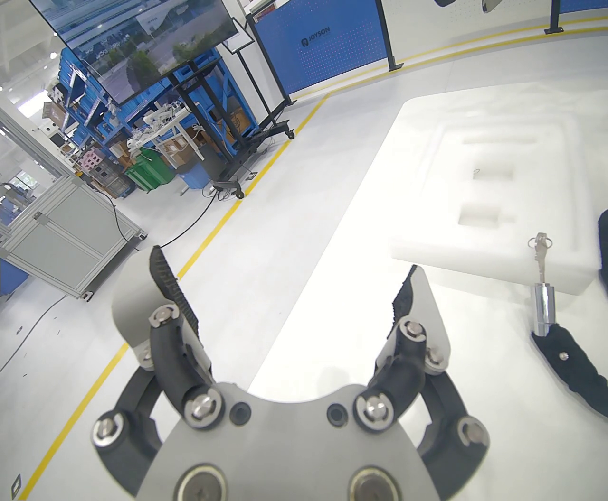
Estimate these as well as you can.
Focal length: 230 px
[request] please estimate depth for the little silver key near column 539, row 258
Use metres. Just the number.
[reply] 0.202
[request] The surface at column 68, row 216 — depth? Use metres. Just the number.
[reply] 2.048
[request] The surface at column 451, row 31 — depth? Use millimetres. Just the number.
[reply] 2005
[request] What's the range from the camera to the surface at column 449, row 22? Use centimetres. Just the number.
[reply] 195.3
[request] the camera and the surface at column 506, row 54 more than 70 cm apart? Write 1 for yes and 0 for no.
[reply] 1
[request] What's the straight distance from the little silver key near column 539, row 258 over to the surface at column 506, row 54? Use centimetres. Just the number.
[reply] 273.5
